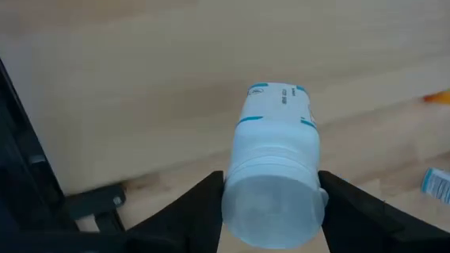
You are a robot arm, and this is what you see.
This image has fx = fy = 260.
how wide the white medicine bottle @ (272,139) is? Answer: roughly 33 mm
